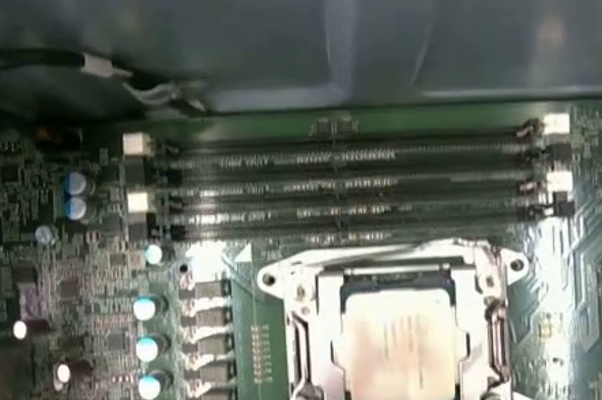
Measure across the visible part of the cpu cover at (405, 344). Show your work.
True size ~ 8.1 cm
Endpoints: (288, 353), (507, 338)
Size in the image = sqrt((507 - 288)**2 + (353 - 338)**2) = 220 px
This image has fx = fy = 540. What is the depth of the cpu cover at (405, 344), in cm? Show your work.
Distance from the camera = focal length * true size / size in the image = 540 * 8.1 / 220 = 19.9 cm
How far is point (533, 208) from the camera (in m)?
0.203
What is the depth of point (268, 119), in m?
0.202
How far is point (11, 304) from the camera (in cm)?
19.9
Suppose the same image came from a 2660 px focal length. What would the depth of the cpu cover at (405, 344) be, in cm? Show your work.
Distance from the camera = focal length * true size / size in the image = 2660 * 8.1 / 220 = 97.9 cm
